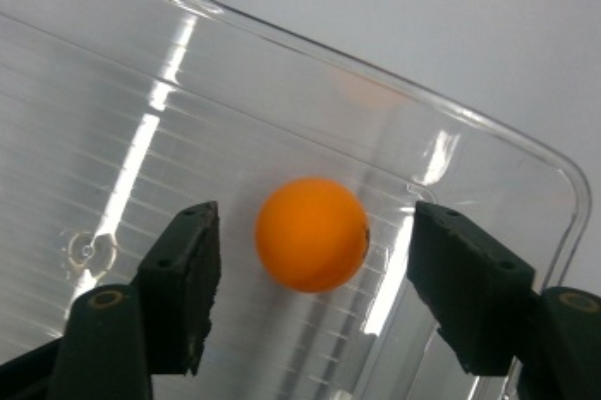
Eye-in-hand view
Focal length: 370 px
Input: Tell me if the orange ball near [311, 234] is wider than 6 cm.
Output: No.
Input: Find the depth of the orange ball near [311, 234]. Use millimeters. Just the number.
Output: 119
